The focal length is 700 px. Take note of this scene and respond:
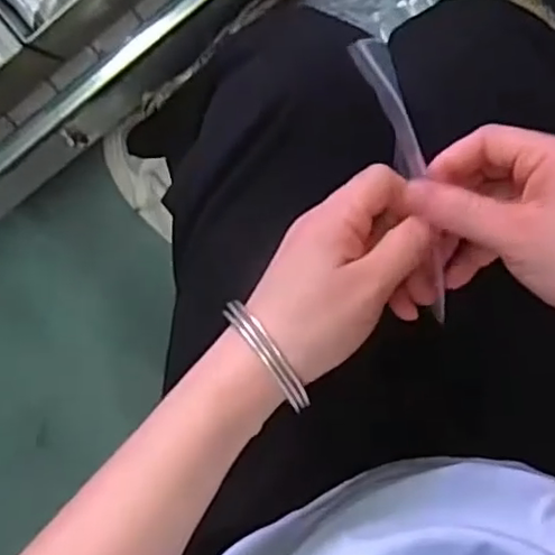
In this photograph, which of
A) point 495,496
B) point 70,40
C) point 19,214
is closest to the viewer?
point 495,496

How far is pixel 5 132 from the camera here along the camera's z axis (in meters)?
0.497

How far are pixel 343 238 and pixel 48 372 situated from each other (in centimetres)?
61.3

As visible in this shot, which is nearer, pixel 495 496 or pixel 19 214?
pixel 495 496

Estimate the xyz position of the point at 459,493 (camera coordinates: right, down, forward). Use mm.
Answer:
(92, 110, 358)

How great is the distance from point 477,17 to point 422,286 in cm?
17.5

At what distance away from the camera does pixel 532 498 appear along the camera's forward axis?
1.174 ft

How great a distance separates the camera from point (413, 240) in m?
0.326

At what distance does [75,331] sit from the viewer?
838 millimetres

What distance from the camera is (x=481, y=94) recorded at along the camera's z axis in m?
0.427

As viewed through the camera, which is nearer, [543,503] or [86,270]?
[543,503]

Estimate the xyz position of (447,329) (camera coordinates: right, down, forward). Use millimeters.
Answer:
(104, 32, 428)

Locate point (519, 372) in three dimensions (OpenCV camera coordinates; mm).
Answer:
(148, 58, 428)

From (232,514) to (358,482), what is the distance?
2.87 inches

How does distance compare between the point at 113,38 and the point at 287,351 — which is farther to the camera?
the point at 113,38

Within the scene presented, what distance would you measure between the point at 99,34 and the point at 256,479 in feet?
1.016

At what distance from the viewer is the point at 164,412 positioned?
0.313 m

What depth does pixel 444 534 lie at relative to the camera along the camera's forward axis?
1.110ft

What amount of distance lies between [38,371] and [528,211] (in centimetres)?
67.1

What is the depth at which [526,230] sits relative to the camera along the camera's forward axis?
11.94 inches

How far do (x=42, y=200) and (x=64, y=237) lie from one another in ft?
0.158

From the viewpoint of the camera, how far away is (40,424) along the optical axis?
2.764ft

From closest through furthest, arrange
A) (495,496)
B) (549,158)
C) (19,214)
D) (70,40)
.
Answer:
(549,158)
(495,496)
(70,40)
(19,214)
